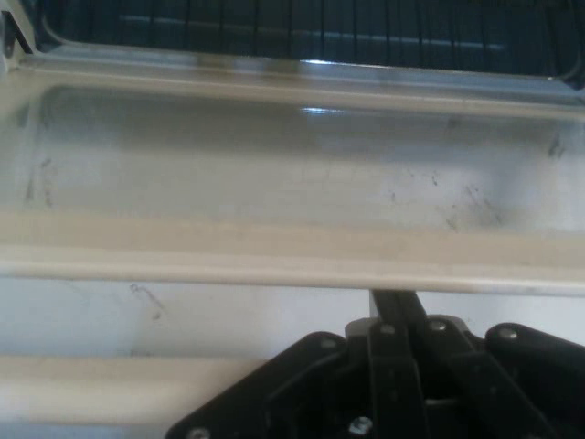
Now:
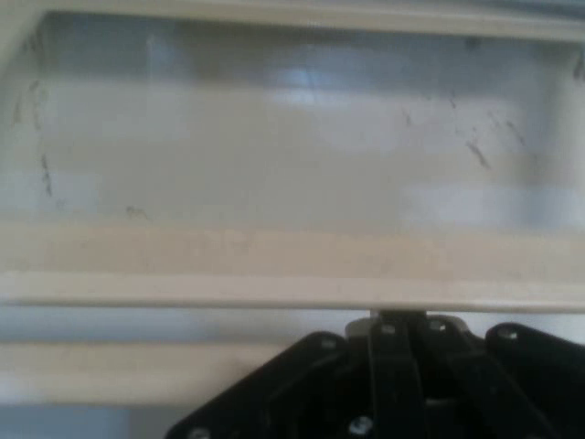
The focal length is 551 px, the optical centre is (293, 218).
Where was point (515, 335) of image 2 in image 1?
on the gripper
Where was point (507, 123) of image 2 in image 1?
[485, 202]
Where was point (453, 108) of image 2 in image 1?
[435, 188]
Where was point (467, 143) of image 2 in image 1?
[447, 222]
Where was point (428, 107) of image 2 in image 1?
[412, 187]
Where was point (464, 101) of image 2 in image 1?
[446, 181]
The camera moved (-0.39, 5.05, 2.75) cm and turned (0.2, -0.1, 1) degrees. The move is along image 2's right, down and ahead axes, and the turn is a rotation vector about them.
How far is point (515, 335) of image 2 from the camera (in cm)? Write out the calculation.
In image 1: it moves with the camera, so can't triangulate
Depth by eye ≈ 13.7 cm
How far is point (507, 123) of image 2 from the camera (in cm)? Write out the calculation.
In image 1: (485, 202)
Lens distortion: small
With the camera's turn undone = (485, 202) rotated by (-0.2, 0.1, -1) degrees = (486, 201)
Disparity in y = 201 − 123 = 78 px
Pixels from centre = 201 − 218 = -17 px
Depth = (focal length × move down − pixels from centre × move ahead) ÷ disparity = (551 × 5.05 − (-17) × 2.75) ÷ 78 = (2782.55 − (-46.75)) ÷ 78 = 2829.3 ÷ 78 = 36.3 cm
